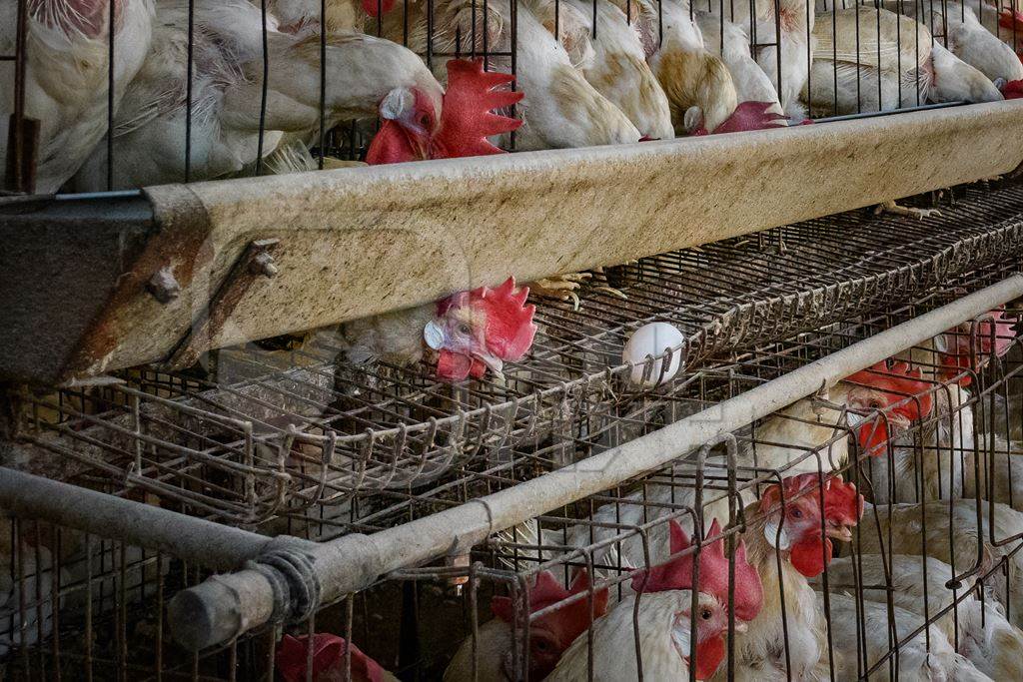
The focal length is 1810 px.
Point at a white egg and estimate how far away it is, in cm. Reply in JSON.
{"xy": [653, 347], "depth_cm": 124.6}
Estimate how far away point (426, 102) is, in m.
1.110
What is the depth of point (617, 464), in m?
1.080
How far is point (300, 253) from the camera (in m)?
1.006
